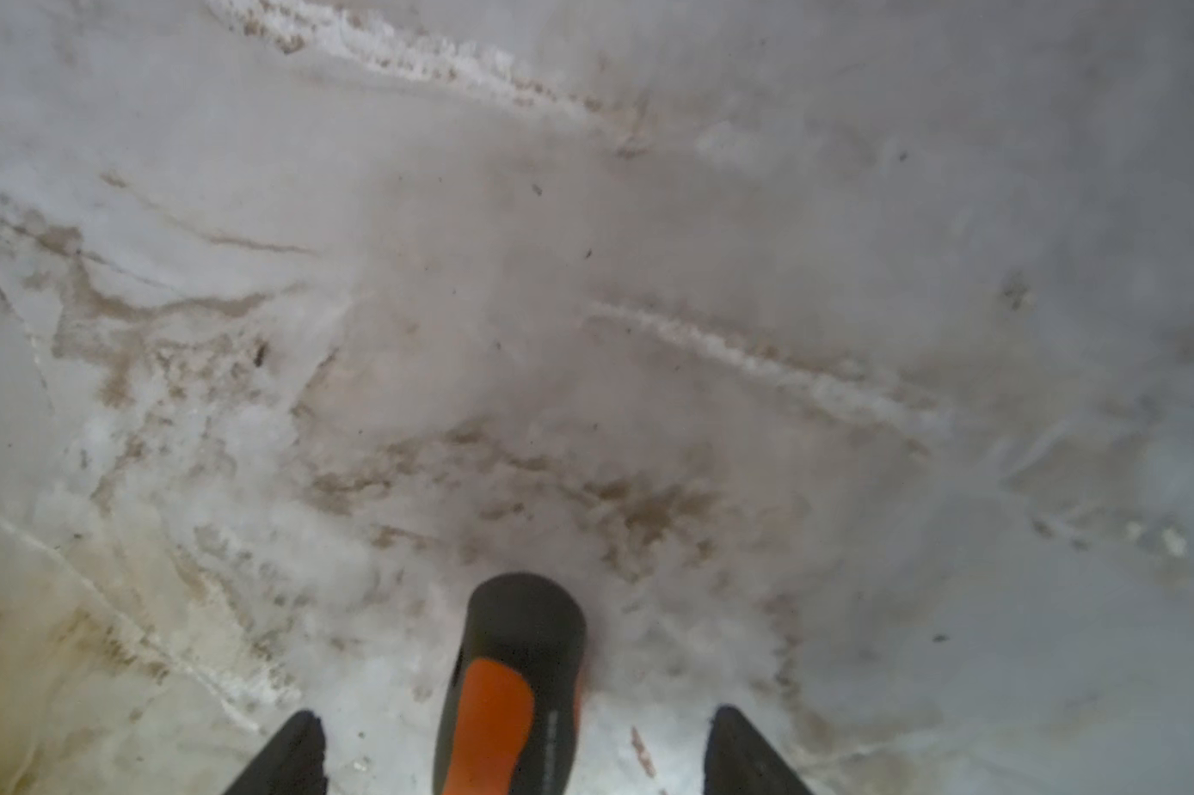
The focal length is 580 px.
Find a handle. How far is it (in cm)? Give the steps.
Position in the image: (507, 727)
Edges: (436, 746), (571, 764)
Apparent span = √((571 − 436)² + (764 − 746)²) = 136 px
Real span ≈ 2.4 cm
Distance from the camera = focal length × real span ÷ apparent span = 580 × 2.4 ÷ 136 = 10.2 cm
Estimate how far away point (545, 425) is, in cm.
12.0
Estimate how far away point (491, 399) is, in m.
0.122
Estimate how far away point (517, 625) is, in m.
0.098
